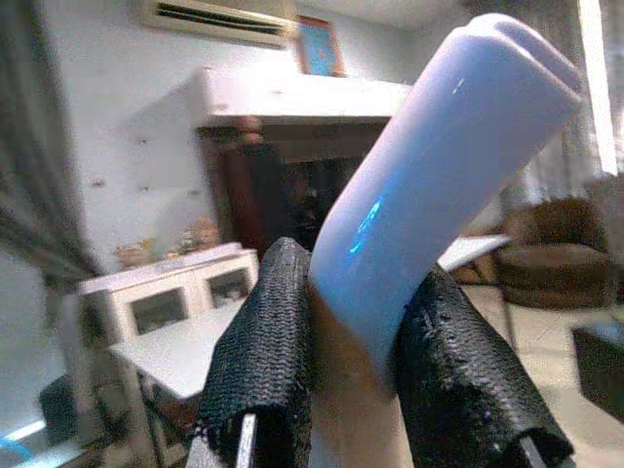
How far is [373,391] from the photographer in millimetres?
78

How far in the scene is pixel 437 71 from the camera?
6.9 cm

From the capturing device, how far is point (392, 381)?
7.8 cm

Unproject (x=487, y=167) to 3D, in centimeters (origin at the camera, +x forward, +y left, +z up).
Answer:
(6.8, -3.0, 1.1)

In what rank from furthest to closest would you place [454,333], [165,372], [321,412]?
[165,372], [321,412], [454,333]

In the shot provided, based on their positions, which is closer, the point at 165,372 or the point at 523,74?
the point at 523,74

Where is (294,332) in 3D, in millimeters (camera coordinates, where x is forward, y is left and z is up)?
(62, 3, -16)

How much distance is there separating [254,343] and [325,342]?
0.84 inches

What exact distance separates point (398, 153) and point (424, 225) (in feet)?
0.04

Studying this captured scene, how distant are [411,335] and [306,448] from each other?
0.080 ft

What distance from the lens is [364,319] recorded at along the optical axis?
74 millimetres

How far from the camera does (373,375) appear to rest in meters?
0.08

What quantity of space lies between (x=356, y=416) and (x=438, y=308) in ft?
0.10

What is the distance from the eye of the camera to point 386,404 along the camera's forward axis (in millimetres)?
80

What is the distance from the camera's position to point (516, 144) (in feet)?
0.22

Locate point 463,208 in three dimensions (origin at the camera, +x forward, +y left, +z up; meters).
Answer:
(0.070, -0.026, 0.004)

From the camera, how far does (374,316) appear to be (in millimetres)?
73

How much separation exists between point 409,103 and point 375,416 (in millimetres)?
62

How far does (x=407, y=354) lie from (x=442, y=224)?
0.02 metres

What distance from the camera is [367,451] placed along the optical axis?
0.08m

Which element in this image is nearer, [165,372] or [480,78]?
[480,78]

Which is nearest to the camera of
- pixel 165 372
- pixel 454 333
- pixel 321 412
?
pixel 454 333
